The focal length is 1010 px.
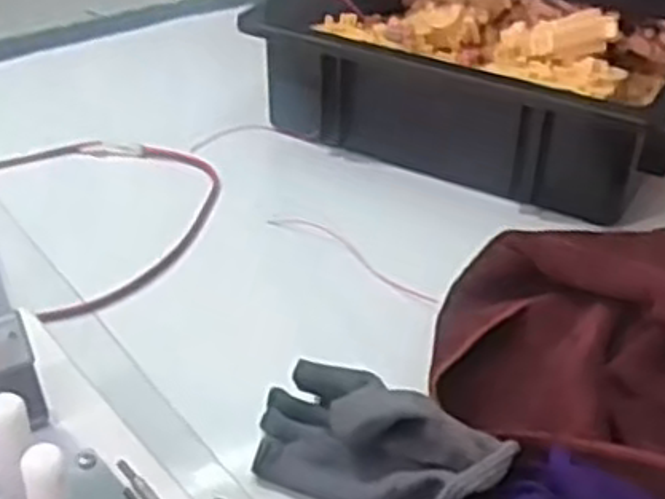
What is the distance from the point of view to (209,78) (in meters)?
0.852

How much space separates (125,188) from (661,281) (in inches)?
13.39

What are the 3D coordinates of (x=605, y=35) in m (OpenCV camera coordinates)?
(0.194, -0.152, 0.739)

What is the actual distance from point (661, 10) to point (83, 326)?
43.6 cm

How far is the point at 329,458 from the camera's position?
1.572 ft

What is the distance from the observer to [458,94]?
0.675m

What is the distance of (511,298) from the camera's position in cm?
57.0

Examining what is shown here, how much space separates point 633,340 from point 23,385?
306mm

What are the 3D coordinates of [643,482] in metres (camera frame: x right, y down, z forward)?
(0.141, 0.106, 0.459)

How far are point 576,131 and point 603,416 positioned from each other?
0.729 ft

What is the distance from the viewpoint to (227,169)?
2.393 ft

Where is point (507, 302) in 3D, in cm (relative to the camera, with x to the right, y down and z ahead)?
(9.8, 3.0, 57.0)

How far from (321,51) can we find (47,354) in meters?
0.358

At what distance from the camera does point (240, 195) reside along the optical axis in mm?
702

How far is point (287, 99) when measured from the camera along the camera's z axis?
0.741m

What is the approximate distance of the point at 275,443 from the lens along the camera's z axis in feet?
1.600

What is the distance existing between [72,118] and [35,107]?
3.0cm

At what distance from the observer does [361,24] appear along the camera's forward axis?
2.535 feet
